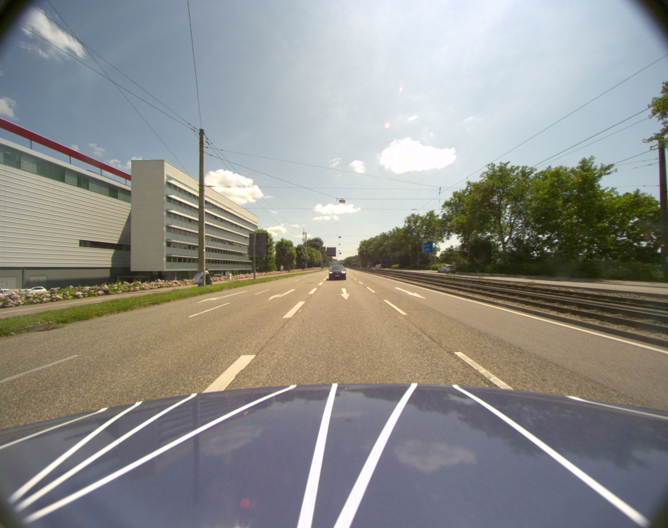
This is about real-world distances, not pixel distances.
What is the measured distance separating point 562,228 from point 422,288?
22.2m

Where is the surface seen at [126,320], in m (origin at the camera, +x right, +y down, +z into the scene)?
(-7.24, 1.85, 8.11)

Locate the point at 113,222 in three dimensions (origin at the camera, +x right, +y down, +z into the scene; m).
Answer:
(-54.52, -10.90, 57.59)

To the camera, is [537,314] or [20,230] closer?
[537,314]

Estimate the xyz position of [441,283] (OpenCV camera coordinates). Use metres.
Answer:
(8.67, 1.41, 19.14)

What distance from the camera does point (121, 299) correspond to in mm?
12505

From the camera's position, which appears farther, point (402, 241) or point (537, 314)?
point (402, 241)

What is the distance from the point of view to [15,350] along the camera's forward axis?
526 centimetres

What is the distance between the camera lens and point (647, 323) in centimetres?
647

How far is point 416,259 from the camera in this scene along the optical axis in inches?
2821

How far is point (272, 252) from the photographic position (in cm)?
4059

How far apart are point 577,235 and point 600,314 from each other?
25.1m

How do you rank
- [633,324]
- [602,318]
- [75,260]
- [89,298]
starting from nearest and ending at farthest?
[633,324], [602,318], [89,298], [75,260]

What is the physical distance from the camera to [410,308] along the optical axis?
859 cm

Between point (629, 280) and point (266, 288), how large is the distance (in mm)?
30509

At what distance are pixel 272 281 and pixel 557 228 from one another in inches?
1272

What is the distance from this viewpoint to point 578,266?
975 inches

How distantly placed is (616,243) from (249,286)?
3845cm

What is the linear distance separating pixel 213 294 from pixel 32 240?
5485 cm

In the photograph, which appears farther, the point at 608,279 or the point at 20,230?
the point at 20,230

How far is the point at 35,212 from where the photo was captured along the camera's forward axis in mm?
42969

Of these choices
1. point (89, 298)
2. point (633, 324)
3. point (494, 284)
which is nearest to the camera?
point (633, 324)

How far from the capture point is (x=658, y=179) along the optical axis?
18560 millimetres
